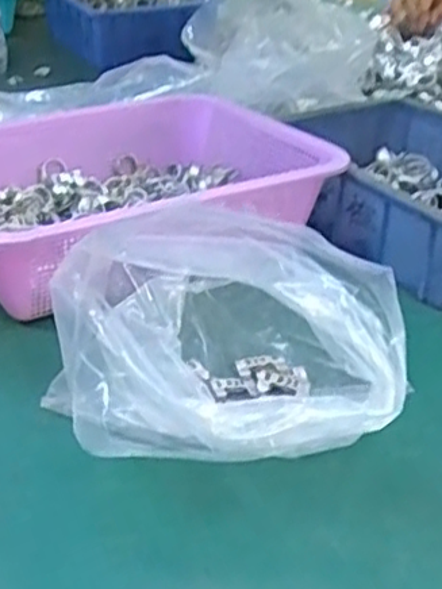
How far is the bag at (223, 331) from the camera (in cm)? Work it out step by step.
Edge pixels: (56, 331), (404, 331)
Actual size ≈ 18.5 cm
Size in pixels = 404 − 56 = 348 px
Focal length ≈ 790 px
Depth = focal length × actual size / size in pixels = 790 × 18.5 / 348 = 42.0 cm
